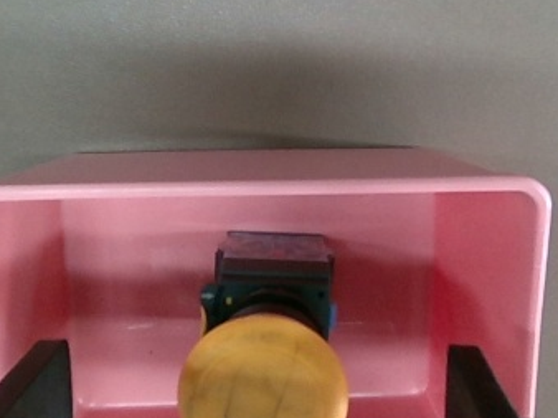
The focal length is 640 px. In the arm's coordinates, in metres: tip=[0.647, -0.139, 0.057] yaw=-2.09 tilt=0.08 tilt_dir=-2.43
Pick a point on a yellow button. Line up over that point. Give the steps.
Yellow button: pixel (263, 390)
Spot straight below the gripper: (264, 360)
Error right in the image: about -0.001 m
Error up in the image: about 0.005 m, after correcting for the viewing angle (in raw pixels, the point is below the landing spot)
Image right, in the arm's axes = (cos(yaw), sin(yaw)) = (cos(-2.09), sin(-2.09)) = (-0.496, -0.868)
Image up, in the arm's axes = (-sin(yaw), cos(yaw)) = (0.868, -0.496)
Move = error right * image right + error up * image up = -0.001 * (-0.496, -0.868) + 0.005 * (0.868, -0.496) = (0.005, -0.002) m
Target = tip + move = (0.647, -0.139) + (0.005, -0.002) = (0.652, -0.141) m
Distance to move = sqrt(0.005^2 + (-0.002)^2) = 0.005 m
Lined up before moving (within 0.02 m)? 0.005 < 0.02, so yes
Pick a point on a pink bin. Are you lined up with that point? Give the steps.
Pink bin: pixel (501, 242)
Spot straight below the gripper: (264, 360)
Error right in the image: about 0.066 m
Error up in the image: about 0.026 m
Image right, in the arm's axes = (cos(yaw), sin(yaw)) = (cos(-2.09), sin(-2.09)) = (-0.496, -0.868)
Image up, in the arm's axes = (-sin(yaw), cos(yaw)) = (0.868, -0.496)
Move = error right * image right + error up * image up = 0.066 * (-0.496, -0.868) + 0.026 * (0.868, -0.496) = (-0.010, -0.070) m
Target = tip + move = (0.647, -0.139) + (-0.010, -0.070) = (0.637, -0.209) m
Distance to move = sqrt((-0.010)^2 + (-0.070)^2) = 0.071 m
Lined up (within 0.02 m)? 0.071 >= 0.02, so no
